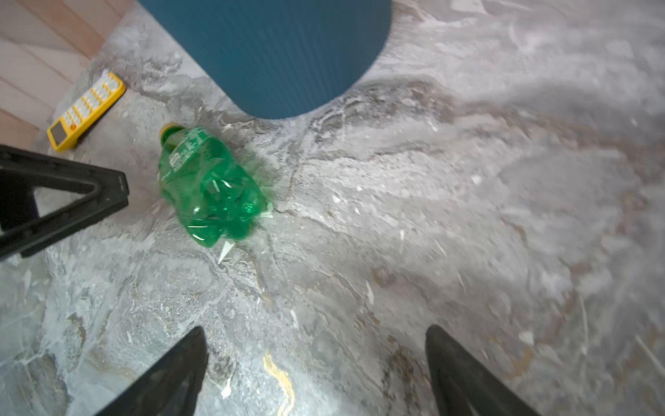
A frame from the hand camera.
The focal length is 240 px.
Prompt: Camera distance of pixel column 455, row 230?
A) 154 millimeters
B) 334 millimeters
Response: A)

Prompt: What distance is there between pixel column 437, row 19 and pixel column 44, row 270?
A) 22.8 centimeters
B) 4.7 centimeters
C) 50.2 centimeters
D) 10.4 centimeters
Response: C)

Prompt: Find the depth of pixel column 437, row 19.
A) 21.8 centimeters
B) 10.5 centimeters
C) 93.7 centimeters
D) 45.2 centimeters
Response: A)

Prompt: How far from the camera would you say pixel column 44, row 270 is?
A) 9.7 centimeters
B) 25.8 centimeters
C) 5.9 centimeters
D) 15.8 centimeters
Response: B)

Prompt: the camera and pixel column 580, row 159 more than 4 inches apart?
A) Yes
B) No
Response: A)

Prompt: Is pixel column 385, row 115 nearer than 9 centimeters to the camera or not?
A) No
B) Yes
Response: A)

